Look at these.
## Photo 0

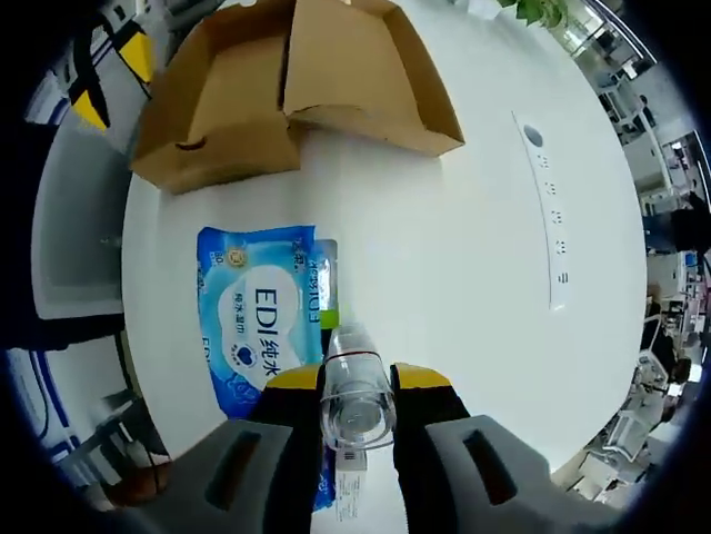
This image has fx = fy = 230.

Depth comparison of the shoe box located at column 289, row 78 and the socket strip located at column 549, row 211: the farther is the socket strip.
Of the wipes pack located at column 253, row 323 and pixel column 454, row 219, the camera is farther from pixel column 454, row 219.
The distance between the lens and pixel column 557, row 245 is 23 centimeters.
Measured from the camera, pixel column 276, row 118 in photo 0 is 13 centimeters away.
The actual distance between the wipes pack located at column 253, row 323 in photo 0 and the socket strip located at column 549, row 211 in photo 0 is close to 37 centimeters.
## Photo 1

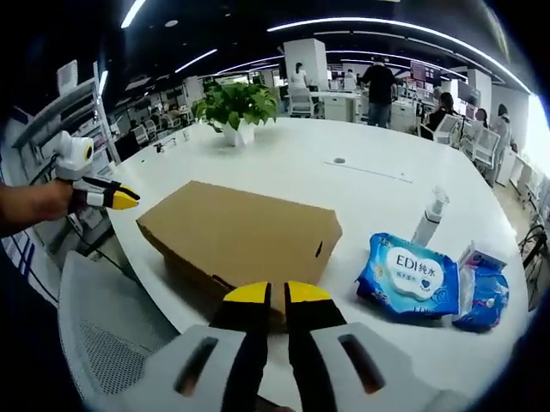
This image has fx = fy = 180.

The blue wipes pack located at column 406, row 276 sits 19 centimeters from the camera.
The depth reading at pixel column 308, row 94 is 286 centimeters.
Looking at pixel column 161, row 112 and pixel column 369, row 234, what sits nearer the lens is pixel column 369, row 234.
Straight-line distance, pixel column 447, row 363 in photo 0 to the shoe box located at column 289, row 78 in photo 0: 29 centimeters.
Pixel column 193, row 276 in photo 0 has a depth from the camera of 20 centimeters.
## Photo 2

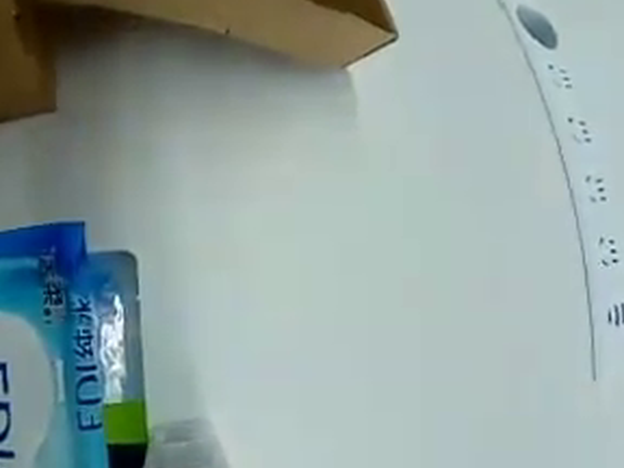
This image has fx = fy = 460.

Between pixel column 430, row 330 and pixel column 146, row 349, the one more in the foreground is pixel column 146, row 349.
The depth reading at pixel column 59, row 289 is 14 centimeters.
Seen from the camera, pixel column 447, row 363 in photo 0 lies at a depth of 21 centimeters.
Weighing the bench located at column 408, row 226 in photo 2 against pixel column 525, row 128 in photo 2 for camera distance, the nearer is the bench located at column 408, row 226 in photo 2.
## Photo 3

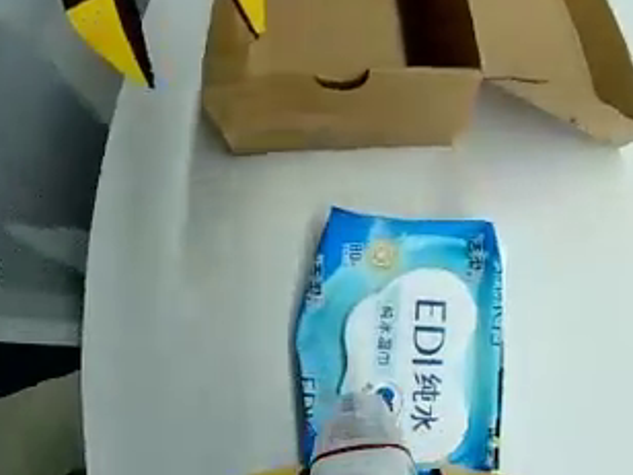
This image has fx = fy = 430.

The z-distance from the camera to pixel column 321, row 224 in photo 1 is 22 centimeters.
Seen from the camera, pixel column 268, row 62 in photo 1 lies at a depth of 473 centimeters.
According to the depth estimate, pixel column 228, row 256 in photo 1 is 19 centimeters from the camera.
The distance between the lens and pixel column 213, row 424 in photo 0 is 19 centimeters.
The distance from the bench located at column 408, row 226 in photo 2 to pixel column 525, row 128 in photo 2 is 12 centimeters.
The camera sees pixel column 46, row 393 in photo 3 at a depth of 105 centimeters.
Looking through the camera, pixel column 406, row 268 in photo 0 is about 22 centimeters away.
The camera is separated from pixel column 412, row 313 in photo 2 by 22 centimeters.
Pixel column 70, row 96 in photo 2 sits 19 centimeters from the camera.
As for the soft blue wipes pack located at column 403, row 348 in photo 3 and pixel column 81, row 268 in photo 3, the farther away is pixel column 81, row 268 in photo 3.
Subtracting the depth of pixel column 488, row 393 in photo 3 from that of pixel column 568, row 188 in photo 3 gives 6 centimeters.
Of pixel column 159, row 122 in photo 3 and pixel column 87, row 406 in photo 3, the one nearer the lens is pixel column 87, row 406 in photo 3.
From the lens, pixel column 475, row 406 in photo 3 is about 22 centimeters away.
